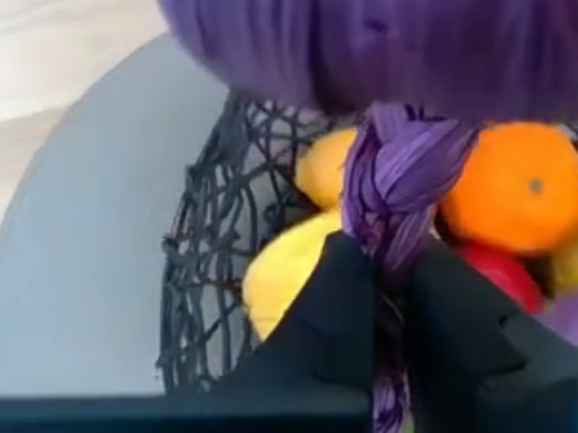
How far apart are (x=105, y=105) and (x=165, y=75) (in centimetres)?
3.6

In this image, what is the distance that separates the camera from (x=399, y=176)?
0.091 m

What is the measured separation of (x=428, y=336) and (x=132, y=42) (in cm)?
30.0

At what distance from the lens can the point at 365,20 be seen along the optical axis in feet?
0.207

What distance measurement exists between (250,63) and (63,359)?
0.944ft

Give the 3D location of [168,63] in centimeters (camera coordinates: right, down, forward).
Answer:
(-6.6, -8.4, 33.7)

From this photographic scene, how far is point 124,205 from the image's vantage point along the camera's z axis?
328 mm

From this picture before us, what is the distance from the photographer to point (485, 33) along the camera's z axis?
6.3cm

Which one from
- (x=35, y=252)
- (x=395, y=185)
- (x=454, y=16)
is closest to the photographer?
(x=454, y=16)

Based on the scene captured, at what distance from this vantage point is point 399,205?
93 millimetres

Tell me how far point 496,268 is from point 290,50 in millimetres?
270

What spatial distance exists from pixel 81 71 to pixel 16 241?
94 mm

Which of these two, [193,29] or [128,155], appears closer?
[193,29]

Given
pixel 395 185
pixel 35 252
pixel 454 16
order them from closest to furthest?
pixel 454 16, pixel 395 185, pixel 35 252

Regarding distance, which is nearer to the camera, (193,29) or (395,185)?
(193,29)

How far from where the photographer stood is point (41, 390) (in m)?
0.319

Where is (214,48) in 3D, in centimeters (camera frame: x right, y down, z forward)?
(-0.8, -1.9, 7.0)

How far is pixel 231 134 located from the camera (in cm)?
25.2

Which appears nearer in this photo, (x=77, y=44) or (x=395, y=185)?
(x=395, y=185)

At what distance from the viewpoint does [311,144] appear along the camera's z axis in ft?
1.061

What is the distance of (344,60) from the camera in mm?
66

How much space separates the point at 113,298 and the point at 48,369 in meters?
0.046

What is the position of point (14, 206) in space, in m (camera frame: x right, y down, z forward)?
(-0.138, -0.005, 0.315)
